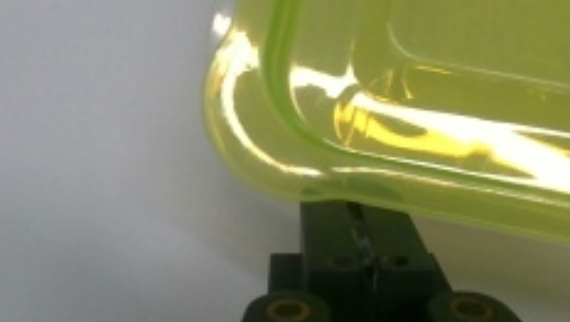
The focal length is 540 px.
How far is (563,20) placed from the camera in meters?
0.14

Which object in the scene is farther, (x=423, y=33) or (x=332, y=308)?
(x=423, y=33)

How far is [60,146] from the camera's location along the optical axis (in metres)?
0.15

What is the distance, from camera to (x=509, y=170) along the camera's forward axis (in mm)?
117

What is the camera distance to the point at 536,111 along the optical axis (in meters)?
0.12

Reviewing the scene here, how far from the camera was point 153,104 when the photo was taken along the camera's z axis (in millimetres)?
147

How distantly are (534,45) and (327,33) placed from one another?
2.06 inches

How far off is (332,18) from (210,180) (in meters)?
0.05

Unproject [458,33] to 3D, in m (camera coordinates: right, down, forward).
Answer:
(0.042, -0.031, 0.131)

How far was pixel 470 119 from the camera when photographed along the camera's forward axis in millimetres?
120

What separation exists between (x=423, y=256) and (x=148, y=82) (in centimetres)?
9.6

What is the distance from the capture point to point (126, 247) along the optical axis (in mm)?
139

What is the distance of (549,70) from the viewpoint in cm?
12.7

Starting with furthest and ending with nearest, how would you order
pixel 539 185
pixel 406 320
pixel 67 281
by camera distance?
1. pixel 67 281
2. pixel 539 185
3. pixel 406 320

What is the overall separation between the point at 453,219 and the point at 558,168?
2.7 centimetres

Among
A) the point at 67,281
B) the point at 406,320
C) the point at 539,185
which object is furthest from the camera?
the point at 67,281

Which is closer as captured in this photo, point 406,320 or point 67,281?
point 406,320

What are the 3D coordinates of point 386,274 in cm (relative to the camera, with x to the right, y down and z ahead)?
(1.5, 1.6, 7.7)

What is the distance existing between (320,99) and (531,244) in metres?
0.06

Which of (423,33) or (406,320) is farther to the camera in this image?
(423,33)

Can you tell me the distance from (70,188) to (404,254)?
0.10m

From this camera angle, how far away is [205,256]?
0.14 metres

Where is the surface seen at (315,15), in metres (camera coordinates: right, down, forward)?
(0.008, -0.036, 0.134)
